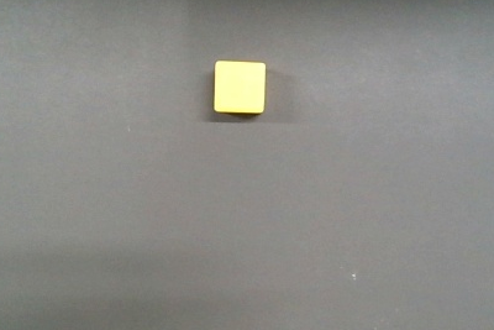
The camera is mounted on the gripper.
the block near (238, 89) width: 5cm
